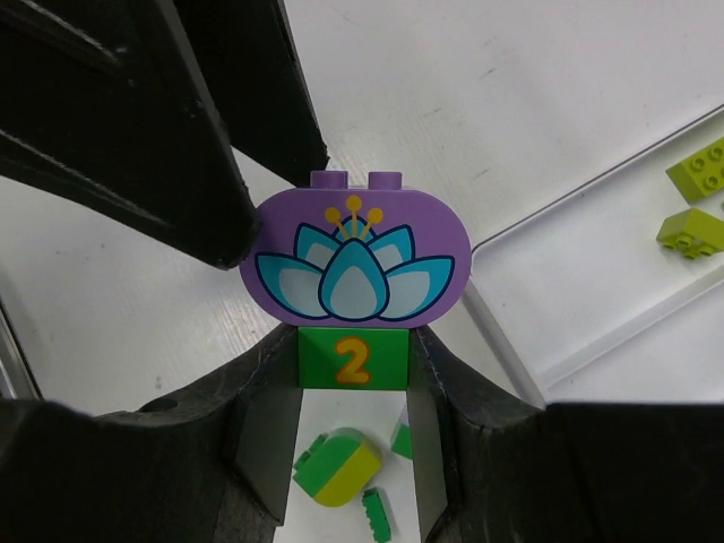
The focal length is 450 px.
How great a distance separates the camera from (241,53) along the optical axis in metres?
0.135

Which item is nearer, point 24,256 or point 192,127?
point 192,127

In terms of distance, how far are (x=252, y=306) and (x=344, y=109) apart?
0.175 m

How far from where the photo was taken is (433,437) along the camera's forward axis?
75 millimetres

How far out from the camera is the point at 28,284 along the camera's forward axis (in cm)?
35.1

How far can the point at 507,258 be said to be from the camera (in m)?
0.337

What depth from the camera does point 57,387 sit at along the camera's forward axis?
0.338 metres

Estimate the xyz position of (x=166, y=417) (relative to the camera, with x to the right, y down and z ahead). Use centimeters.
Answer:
(-3.0, 2.2, 6.4)

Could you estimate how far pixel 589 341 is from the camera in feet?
1.072

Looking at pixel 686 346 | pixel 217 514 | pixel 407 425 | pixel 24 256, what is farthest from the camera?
pixel 24 256

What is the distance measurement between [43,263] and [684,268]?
1.641ft

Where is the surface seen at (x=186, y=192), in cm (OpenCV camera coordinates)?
(-3.4, -1.4, 8.0)

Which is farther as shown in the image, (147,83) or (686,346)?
(686,346)

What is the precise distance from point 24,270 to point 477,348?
1.192 ft

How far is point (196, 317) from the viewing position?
13.49 inches

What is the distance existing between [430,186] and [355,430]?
0.638ft

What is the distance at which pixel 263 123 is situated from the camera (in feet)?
0.468
